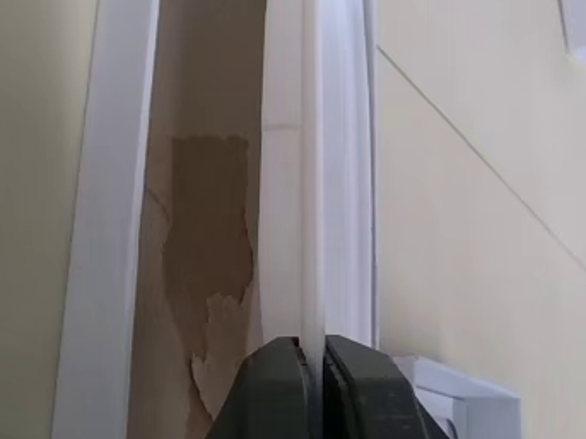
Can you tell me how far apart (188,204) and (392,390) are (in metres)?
0.098

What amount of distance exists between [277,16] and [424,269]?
0.644 feet

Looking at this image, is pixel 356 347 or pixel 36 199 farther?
pixel 36 199

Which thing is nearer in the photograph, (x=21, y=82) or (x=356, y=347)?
(x=356, y=347)

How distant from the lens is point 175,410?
14.5cm

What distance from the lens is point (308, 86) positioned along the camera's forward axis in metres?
0.099

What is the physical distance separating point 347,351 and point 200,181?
91 mm

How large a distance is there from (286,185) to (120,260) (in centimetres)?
4.6

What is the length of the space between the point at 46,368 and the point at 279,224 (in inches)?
2.45

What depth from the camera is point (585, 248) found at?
0.571 meters

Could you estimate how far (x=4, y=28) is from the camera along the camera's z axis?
138 mm

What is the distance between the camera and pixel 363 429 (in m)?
0.068

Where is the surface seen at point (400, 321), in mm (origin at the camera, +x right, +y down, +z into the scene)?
(41, 40, 263)

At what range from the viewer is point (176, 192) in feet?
0.523

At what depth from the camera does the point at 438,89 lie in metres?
0.333

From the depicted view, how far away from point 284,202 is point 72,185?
0.065 m

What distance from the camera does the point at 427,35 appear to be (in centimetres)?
33.3

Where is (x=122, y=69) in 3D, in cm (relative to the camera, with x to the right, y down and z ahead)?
(-3.6, -3.2, 14.6)

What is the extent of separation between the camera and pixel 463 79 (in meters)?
0.365

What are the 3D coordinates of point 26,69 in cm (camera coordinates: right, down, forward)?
(-5.5, -3.1, 14.1)
